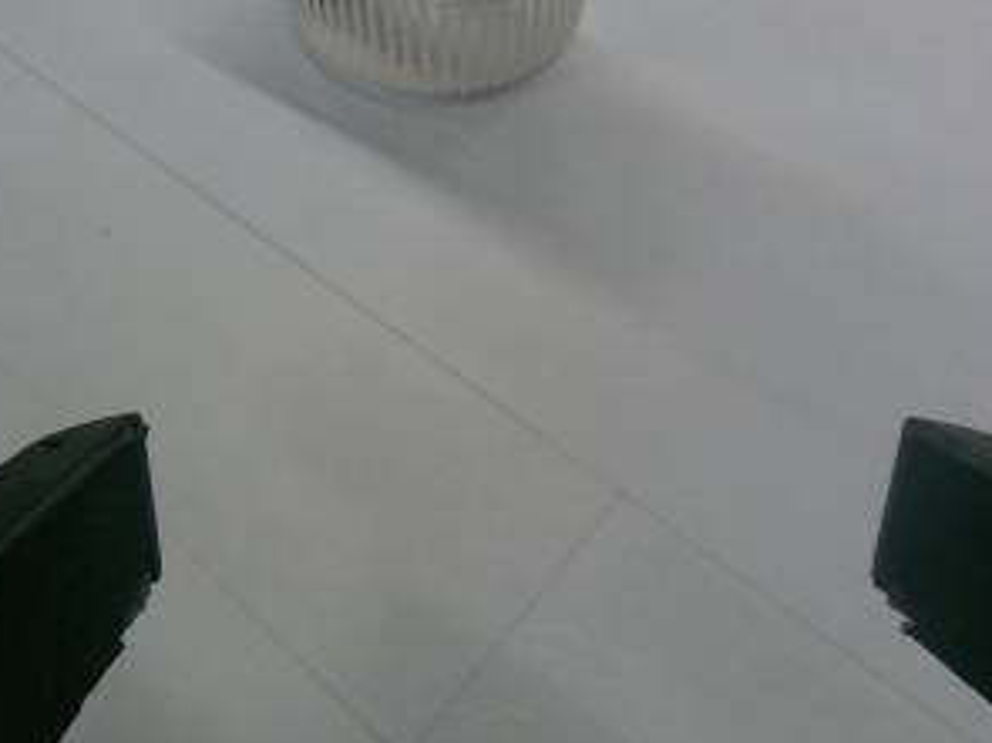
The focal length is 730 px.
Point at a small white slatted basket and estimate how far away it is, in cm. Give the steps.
Location: (425, 45)
Edges: (317, 47), (563, 47)
Size in pixels = 563 - 317 = 246 px
Actual size: about 9.6 cm
Distance from the camera = focal length * actual size / size in pixels = 730 * 9.6 / 246 = 28.5 cm
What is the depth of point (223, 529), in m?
0.211
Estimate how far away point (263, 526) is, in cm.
21.1
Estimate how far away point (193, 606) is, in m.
0.201
